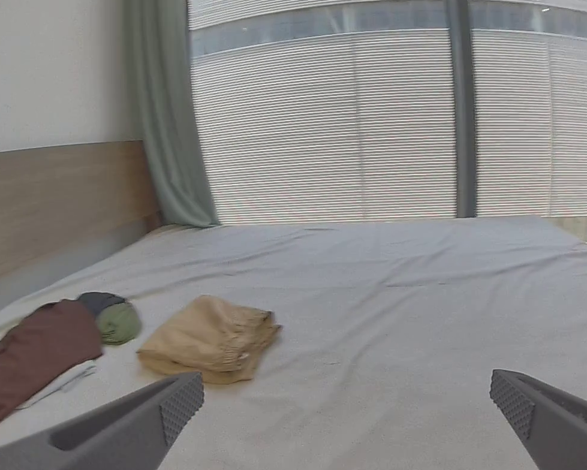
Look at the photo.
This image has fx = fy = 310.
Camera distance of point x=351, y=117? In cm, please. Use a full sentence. Point x=351, y=117 has a depth from the camera of 145.2 centimetres.
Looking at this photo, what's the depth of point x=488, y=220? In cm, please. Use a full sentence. In this image, the depth of point x=488, y=220 is roughly 122.5 centimetres.
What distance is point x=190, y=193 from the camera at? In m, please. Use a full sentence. The z-distance from the camera to point x=190, y=193 is 1.587 metres.
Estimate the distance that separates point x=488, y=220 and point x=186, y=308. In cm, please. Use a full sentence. A string stretched from point x=488, y=220 to point x=186, y=308 would measure 125.6 centimetres.
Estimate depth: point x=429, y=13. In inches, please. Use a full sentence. The depth of point x=429, y=13 is 48.1 inches.
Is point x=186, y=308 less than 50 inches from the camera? Yep
